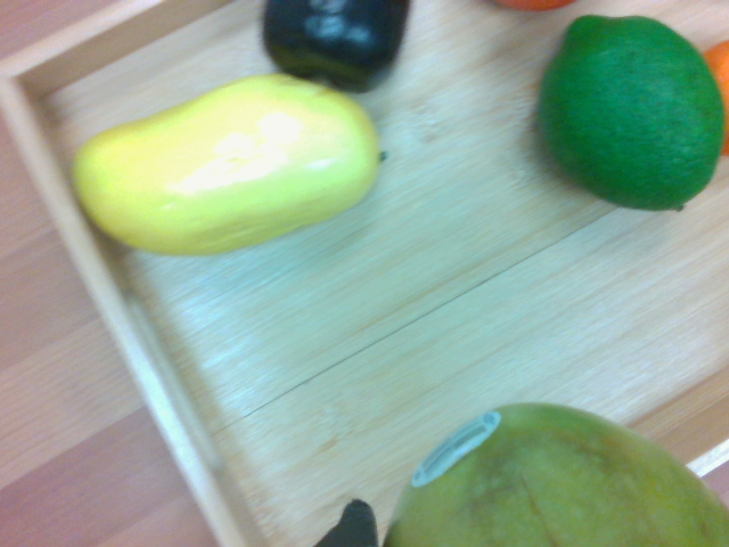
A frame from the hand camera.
> Is the yellow mango at 226,163's width under 0.03 m? Reply YES or NO.
NO.
> Report the longest visible dimension of the yellow mango at 226,163. (Unit: meters) Number only.
0.113
> How far is the yellow mango at 226,163 to the dark avocado at 335,37, in meters? Number only.
0.060
